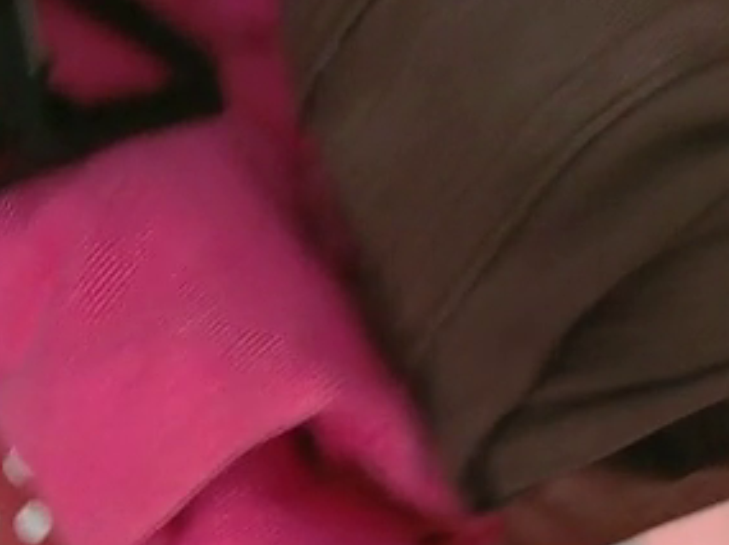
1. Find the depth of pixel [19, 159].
Close to 0.19 meters.
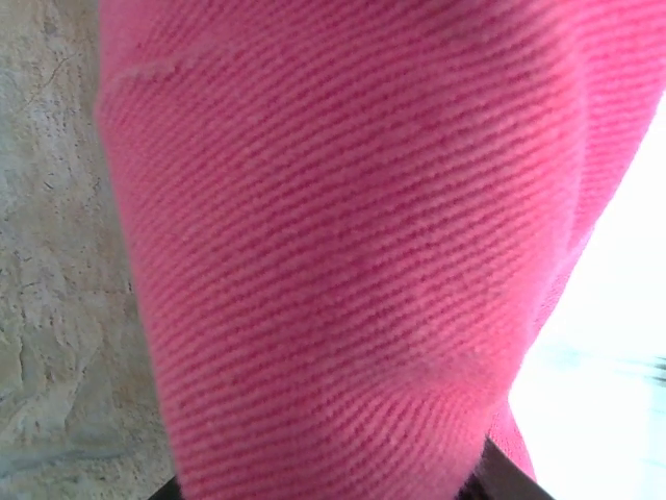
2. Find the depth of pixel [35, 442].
Close to 0.09 meters.
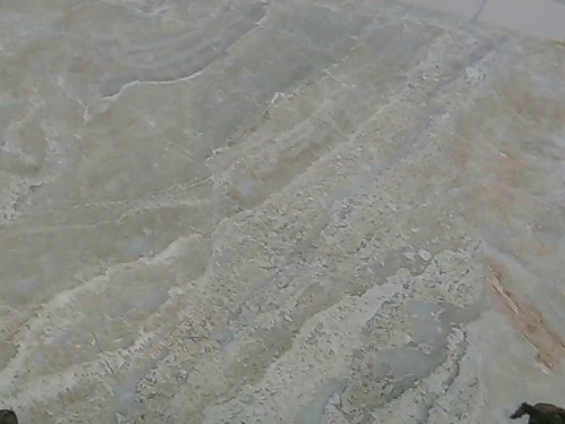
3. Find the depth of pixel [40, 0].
Close to 0.33 meters.
